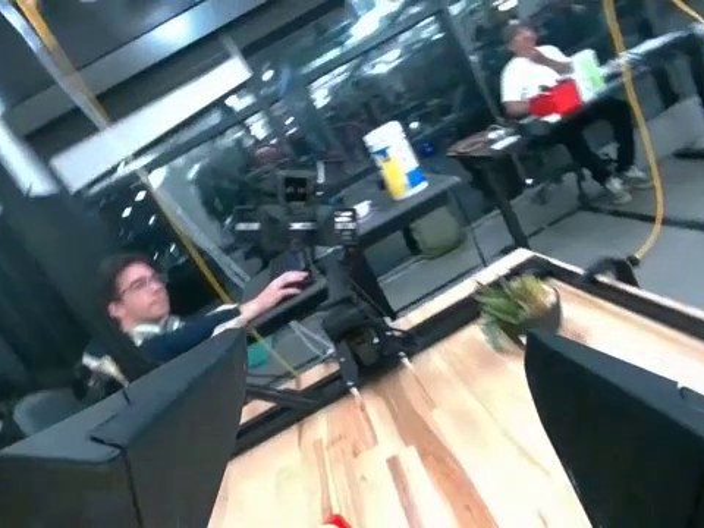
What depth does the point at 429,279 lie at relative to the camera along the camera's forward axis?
11.270 ft

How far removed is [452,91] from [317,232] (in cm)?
324.8

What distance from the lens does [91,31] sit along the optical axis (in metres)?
2.963

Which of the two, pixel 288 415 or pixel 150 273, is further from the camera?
pixel 150 273

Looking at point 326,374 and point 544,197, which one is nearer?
point 326,374

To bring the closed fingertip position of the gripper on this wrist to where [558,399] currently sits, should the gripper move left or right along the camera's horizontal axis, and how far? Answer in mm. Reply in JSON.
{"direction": "right", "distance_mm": 31}

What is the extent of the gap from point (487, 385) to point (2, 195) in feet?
2.470

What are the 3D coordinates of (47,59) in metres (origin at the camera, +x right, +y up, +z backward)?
(-1.897, 1.274, -2.935)

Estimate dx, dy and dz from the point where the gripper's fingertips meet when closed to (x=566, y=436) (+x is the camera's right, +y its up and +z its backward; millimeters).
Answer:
(31, -14, 18)

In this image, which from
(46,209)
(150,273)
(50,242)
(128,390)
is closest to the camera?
(128,390)

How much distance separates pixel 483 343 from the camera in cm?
79.5

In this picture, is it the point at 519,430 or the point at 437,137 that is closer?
the point at 519,430

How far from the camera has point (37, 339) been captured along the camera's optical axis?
2.214 meters

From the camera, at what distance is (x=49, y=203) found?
9.241 feet

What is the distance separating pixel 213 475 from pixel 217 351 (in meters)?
0.023

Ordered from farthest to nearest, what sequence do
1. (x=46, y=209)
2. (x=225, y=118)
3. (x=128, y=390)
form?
(x=225, y=118) > (x=46, y=209) > (x=128, y=390)

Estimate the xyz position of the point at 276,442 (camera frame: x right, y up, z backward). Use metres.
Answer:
(-0.133, -0.315, -0.841)

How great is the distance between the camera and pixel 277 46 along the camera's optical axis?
10.888 feet

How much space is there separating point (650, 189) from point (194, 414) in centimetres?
350.3

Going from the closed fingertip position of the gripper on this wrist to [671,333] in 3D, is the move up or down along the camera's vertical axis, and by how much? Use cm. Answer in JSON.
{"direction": "down", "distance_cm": 6.9}

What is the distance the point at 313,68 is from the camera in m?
3.399

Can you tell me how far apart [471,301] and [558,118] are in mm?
1790

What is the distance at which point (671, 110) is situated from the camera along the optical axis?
3.586m

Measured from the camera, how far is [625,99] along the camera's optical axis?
2907mm

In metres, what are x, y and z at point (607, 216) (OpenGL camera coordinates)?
(1.604, 0.298, -2.992)

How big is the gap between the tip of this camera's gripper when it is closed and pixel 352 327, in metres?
0.759

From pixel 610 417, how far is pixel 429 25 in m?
3.850
